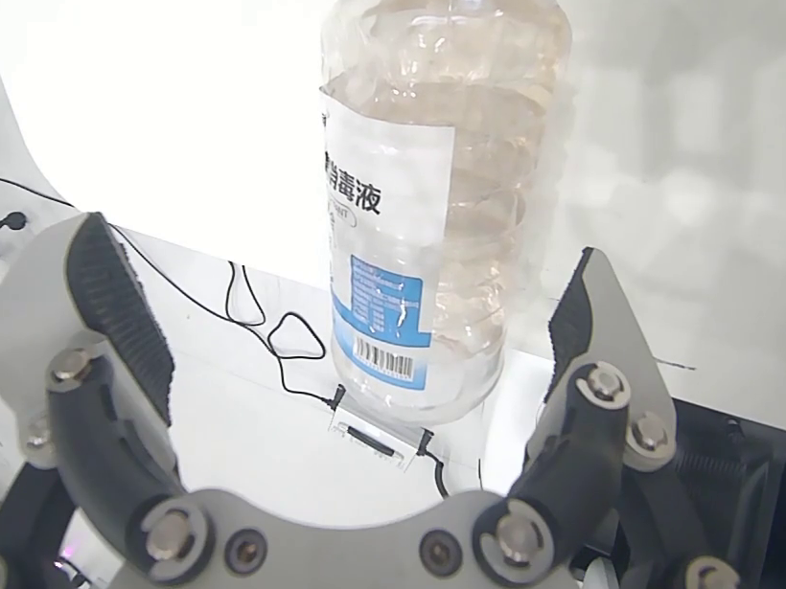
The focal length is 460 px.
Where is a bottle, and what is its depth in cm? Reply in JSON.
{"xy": [443, 55], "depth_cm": 9.6}
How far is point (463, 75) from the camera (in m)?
0.098
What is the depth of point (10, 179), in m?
1.424
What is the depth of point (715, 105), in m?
0.131
